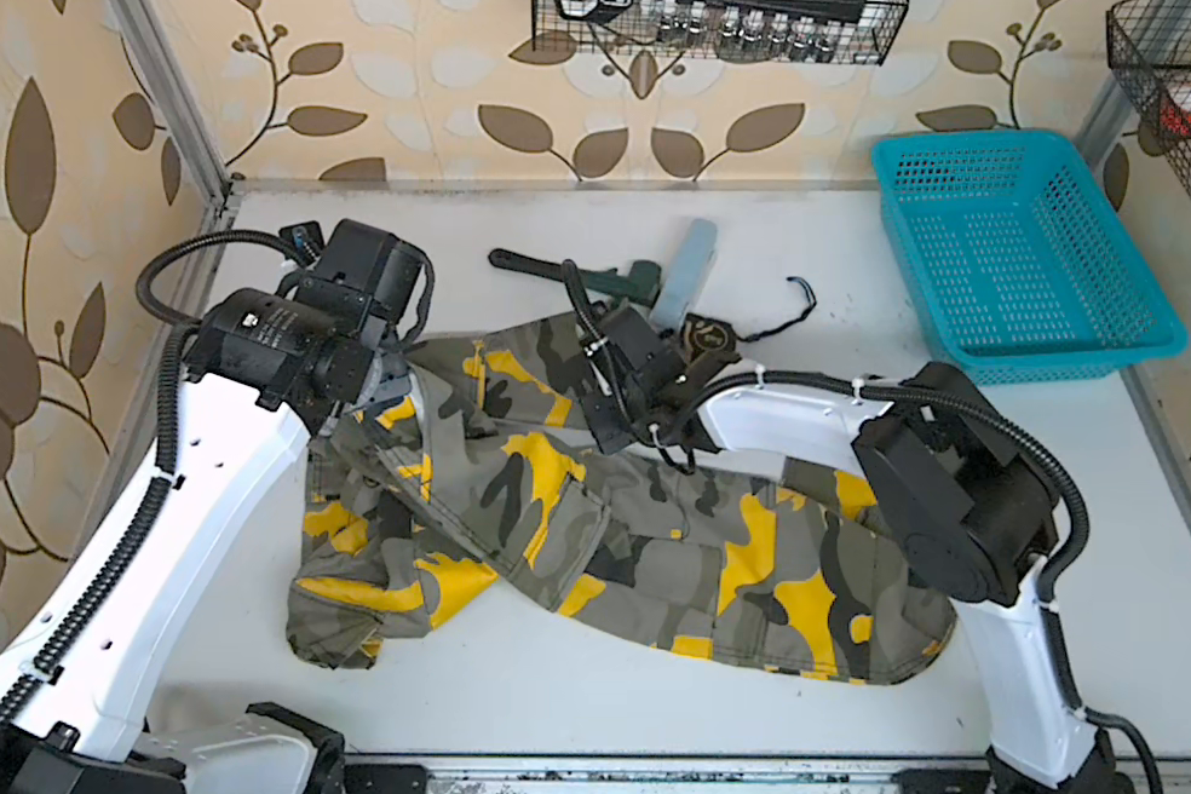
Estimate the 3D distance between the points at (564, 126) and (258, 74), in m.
0.393
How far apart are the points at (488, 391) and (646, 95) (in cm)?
43.5
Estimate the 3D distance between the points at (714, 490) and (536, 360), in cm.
26.6
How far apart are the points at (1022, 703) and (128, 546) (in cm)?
57.7
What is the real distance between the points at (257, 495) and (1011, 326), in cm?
91.9
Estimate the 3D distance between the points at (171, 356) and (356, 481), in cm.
42.3
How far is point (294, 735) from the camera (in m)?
0.656
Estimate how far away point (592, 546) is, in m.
0.863
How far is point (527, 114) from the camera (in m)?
1.173
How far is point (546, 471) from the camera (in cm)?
87.0
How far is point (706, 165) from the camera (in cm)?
124.5
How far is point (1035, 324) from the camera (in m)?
1.080
